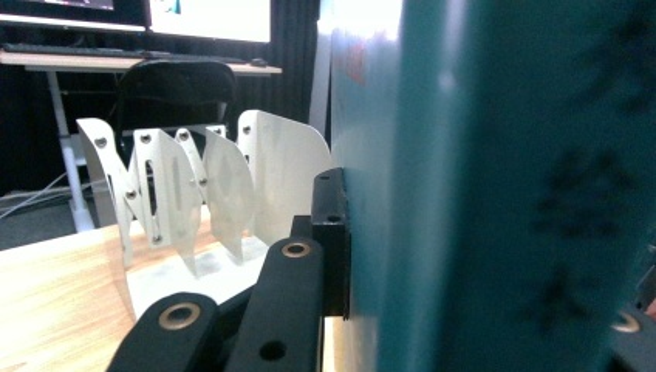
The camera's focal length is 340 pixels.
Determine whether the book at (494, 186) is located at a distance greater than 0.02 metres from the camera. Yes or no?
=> yes
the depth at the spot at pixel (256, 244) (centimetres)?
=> 44.4 centimetres
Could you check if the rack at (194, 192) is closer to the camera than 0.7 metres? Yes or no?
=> yes
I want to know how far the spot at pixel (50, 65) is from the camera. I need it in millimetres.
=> 1100 millimetres
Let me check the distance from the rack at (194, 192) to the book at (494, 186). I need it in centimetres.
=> 34.0 centimetres
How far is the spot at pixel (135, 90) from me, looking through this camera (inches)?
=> 43.7 inches
